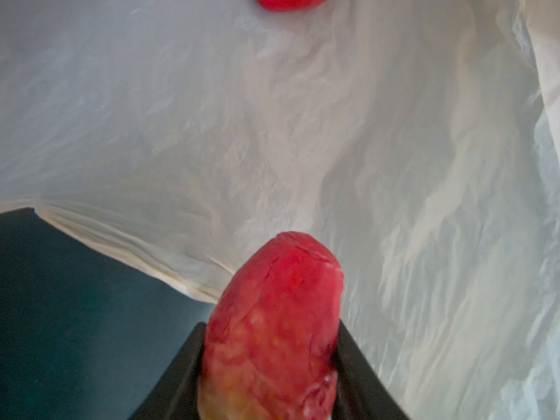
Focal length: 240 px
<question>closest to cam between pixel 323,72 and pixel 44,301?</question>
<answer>Pixel 44,301</answer>
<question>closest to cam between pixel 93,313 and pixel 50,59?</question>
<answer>Pixel 50,59</answer>
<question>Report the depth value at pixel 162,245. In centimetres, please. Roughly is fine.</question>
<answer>About 15 cm</answer>
